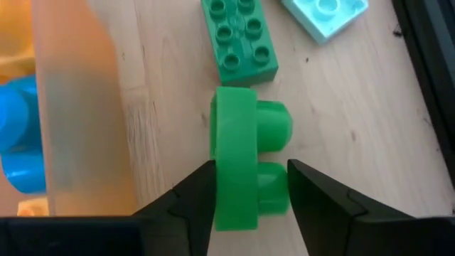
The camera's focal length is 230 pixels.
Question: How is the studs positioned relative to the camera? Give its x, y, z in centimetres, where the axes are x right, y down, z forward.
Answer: [1.9, 2.8, 9.8]

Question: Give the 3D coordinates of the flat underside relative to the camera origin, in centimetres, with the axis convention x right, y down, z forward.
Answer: [-0.4, 2.0, 9.4]

